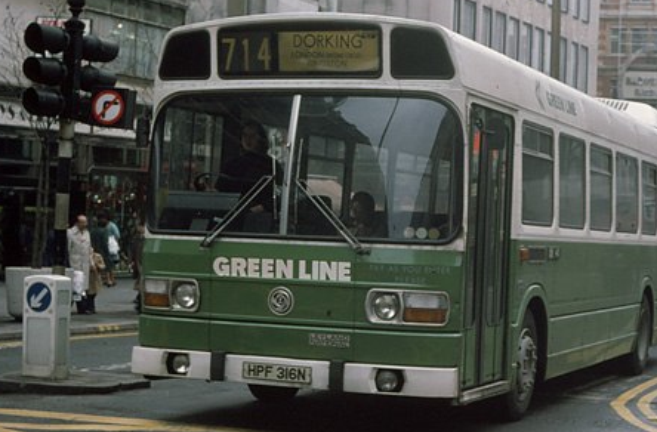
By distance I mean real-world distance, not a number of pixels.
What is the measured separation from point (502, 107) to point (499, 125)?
0.47 feet

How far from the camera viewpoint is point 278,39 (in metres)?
11.1

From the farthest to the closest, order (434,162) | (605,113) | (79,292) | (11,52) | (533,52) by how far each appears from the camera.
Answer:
1. (533,52)
2. (11,52)
3. (79,292)
4. (605,113)
5. (434,162)

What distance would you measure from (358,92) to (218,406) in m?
3.28

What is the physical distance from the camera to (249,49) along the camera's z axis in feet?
36.6

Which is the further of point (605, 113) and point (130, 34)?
point (130, 34)

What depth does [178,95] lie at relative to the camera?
11.3m

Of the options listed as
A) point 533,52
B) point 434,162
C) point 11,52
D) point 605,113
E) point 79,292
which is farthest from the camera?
point 533,52

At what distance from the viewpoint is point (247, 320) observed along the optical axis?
426 inches

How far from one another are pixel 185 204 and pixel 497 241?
7.66ft

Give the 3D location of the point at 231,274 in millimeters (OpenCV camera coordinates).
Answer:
(-676, 408, 10856)

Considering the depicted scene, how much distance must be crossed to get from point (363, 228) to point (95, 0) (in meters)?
25.5

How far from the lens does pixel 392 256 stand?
10.5 metres

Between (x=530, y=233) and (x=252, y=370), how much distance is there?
2841 mm

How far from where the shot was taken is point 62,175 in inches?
551

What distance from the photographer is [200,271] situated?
11.0 m

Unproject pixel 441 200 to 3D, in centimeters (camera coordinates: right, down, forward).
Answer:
(77, -11, 1056)

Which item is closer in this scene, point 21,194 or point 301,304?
point 301,304

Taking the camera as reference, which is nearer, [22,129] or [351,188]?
[351,188]

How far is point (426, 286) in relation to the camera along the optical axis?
1046 centimetres

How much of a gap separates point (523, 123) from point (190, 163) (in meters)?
2.78

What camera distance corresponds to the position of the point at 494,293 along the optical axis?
11478 millimetres

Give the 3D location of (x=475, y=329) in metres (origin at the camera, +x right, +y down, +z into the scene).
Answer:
(1.04, 0.80, 10.99)
